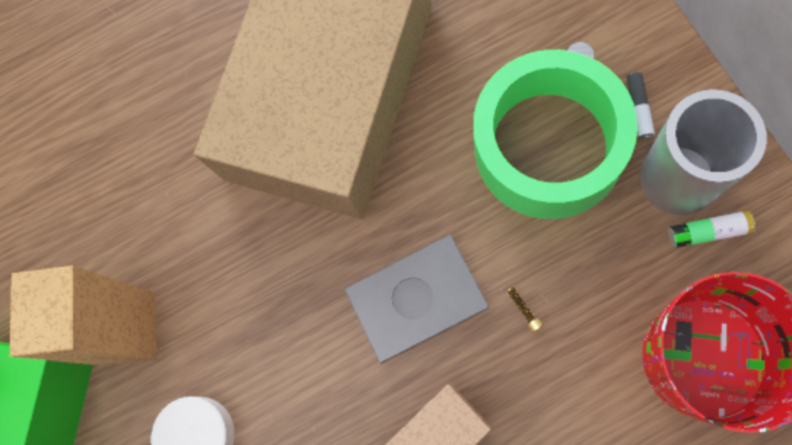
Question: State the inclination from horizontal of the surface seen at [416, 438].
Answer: 0 degrees

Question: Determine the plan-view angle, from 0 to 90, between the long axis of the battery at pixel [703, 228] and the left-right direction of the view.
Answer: 11 degrees

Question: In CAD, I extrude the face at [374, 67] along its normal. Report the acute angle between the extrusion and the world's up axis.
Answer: 0 degrees

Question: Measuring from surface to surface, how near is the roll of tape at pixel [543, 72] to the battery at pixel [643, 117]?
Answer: 9 millimetres

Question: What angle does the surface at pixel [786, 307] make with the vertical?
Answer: 3 degrees

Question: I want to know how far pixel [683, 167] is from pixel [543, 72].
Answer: 117 millimetres

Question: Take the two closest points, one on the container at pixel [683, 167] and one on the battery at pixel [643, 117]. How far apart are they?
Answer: 8 millimetres

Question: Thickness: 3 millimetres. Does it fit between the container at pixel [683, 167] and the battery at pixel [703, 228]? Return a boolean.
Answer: true

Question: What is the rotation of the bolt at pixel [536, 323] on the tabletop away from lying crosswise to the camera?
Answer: 57 degrees

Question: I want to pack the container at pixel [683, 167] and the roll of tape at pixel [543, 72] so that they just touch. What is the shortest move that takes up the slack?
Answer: 11 millimetres

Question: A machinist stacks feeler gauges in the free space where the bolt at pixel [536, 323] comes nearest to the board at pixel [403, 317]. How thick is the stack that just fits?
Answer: 15 millimetres

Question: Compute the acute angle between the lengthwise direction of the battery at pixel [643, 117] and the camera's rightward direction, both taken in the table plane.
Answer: 83 degrees

